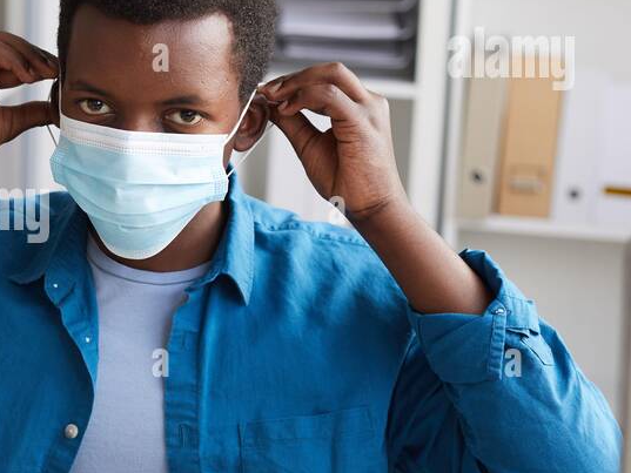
In this picture, how far from the camera is the blue surgical face mask at [140, 181] in cm? No need to be exact.
approximately 190 cm
Distance between the blue surgical face mask at [140, 181] and the man wearing face mask at [149, 328] please
Measure in cm. No need to be exact.
approximately 13 cm
